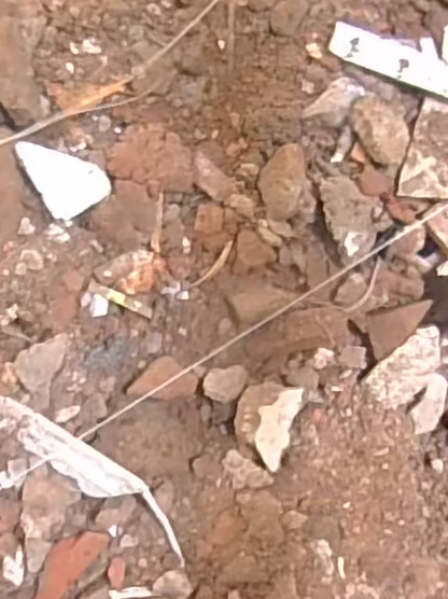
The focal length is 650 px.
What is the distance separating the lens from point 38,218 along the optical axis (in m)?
0.471

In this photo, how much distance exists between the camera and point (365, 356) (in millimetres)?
519

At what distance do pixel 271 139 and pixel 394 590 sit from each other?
0.358 meters

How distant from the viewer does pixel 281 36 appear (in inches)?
19.77

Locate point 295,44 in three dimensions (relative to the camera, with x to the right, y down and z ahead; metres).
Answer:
(0.056, -0.201, 0.501)

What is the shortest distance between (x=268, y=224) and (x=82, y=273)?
0.145 metres

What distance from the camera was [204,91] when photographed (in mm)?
505

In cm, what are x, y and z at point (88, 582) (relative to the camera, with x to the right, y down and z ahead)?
(-9.8, 20.6, 48.6)

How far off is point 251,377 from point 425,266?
0.533ft

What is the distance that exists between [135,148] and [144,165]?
0.015 metres

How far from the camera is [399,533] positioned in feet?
1.623

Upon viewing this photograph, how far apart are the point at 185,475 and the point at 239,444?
46 mm

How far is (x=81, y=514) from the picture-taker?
19.50 inches

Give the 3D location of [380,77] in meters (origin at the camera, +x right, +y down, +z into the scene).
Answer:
(0.123, -0.175, 0.498)

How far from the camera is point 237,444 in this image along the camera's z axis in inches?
19.56

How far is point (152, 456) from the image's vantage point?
18.81 inches

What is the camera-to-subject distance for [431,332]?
49.5 cm

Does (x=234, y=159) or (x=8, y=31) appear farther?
(x=234, y=159)

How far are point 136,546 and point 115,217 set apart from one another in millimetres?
240
